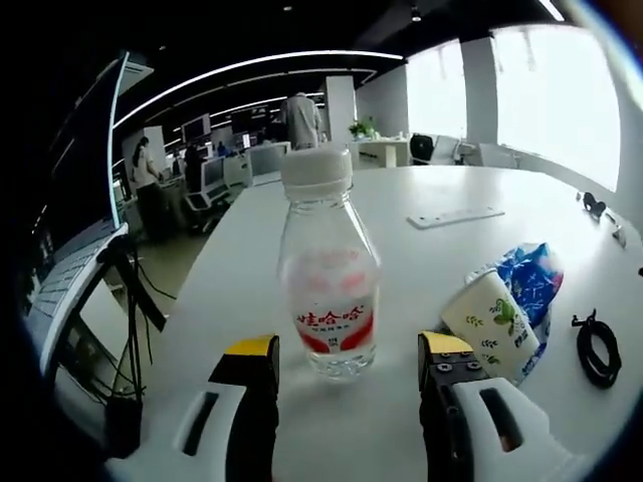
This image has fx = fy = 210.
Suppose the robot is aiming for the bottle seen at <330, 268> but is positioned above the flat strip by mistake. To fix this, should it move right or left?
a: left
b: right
a
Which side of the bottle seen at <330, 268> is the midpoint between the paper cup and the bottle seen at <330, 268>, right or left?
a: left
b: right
b
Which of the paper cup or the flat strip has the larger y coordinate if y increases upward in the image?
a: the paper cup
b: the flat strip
b
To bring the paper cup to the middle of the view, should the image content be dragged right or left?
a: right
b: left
b
